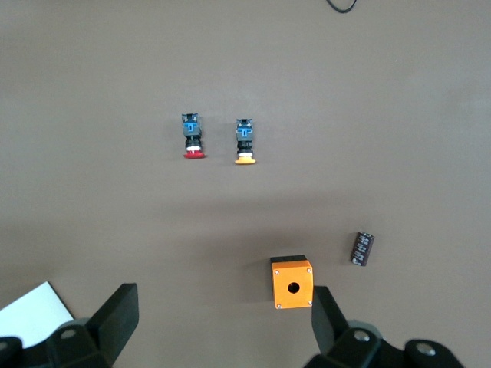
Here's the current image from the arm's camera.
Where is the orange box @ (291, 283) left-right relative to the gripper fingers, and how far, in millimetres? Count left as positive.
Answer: -96
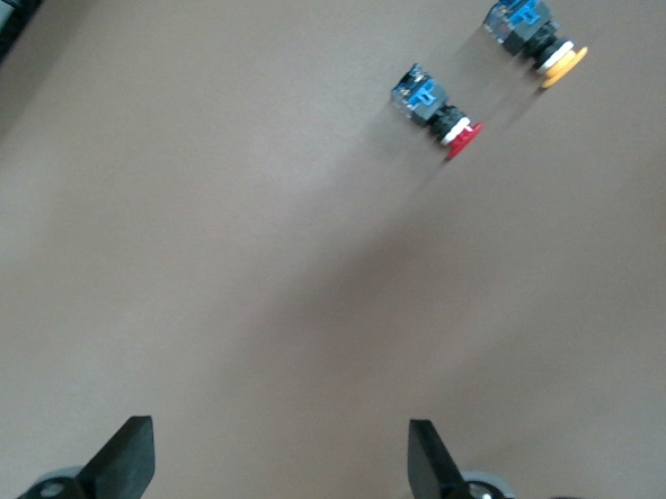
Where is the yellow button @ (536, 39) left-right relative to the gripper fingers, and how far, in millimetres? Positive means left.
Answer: -191
